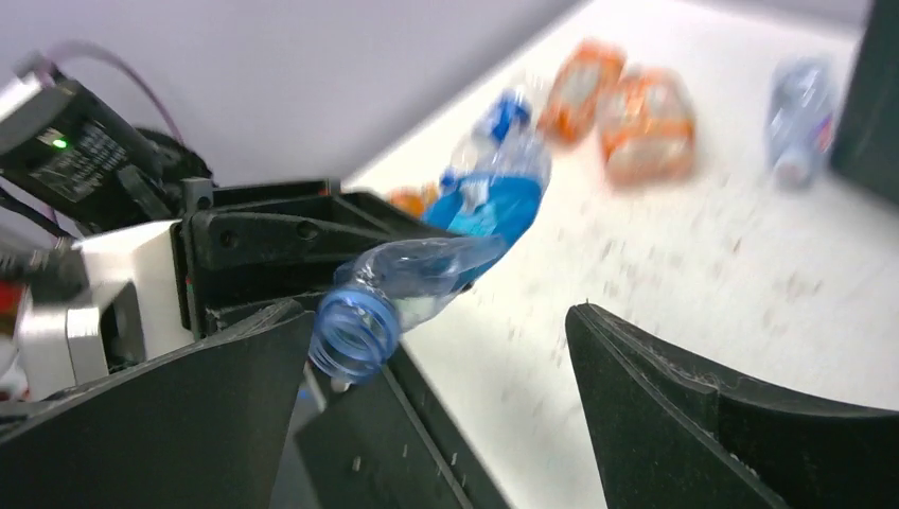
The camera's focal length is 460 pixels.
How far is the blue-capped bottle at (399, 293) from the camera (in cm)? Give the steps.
Real span: about 3.7 cm
Endpoints: (363, 254), (425, 320)
Span in the image = sqrt((425 - 363)^2 + (320 - 254)^2) = 91 px
Distance from the camera = focal length * real span / span in the image = 460 * 3.7 / 91 = 18.7 cm
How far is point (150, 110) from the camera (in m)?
0.622
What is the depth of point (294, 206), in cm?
22.5
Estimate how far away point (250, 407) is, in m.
0.105
